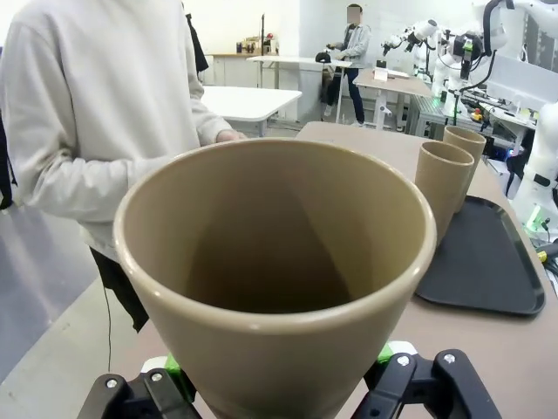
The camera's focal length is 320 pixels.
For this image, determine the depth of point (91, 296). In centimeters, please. 144.7 cm.
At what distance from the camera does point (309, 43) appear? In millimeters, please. 3858 mm.
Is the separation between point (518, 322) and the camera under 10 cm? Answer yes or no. No.
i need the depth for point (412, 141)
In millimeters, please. 913 mm.
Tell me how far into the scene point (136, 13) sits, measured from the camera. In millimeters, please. 411 mm.
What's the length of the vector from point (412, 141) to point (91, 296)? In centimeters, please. 165.6 cm.
